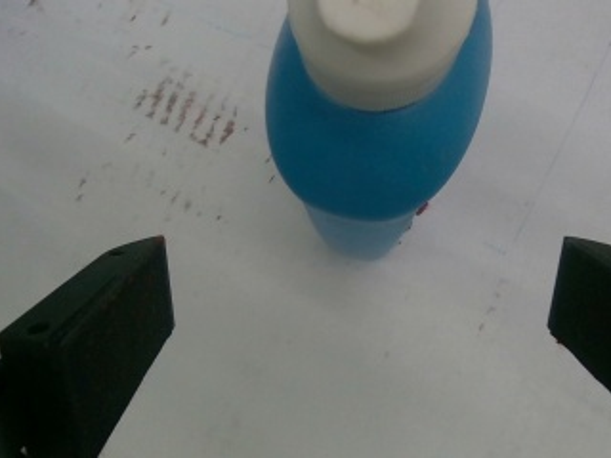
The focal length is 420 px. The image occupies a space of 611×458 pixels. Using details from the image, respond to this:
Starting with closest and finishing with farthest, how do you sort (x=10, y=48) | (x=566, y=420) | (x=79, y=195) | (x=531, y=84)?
(x=566, y=420) < (x=531, y=84) < (x=79, y=195) < (x=10, y=48)

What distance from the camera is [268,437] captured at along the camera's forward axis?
0.25 meters

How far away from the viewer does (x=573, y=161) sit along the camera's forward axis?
24.1cm

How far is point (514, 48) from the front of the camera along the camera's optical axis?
0.832ft

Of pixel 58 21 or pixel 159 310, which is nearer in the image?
pixel 159 310

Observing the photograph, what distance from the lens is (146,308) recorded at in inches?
3.32

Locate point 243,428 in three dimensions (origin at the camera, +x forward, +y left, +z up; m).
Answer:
(0.251, 0.037, -0.120)

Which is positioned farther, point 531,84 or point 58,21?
point 58,21

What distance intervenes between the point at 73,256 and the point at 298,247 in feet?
0.49

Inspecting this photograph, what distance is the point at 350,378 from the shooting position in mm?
245

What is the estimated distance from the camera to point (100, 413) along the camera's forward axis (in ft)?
0.23

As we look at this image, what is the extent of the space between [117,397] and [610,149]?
281mm

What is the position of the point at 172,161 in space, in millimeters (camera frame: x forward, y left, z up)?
(276, 87, 45)

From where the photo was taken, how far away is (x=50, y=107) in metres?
0.29

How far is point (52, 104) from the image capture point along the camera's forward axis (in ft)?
0.96

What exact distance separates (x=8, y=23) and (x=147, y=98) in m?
0.13

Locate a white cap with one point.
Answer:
[380, 44]

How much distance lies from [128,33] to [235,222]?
15.6 cm
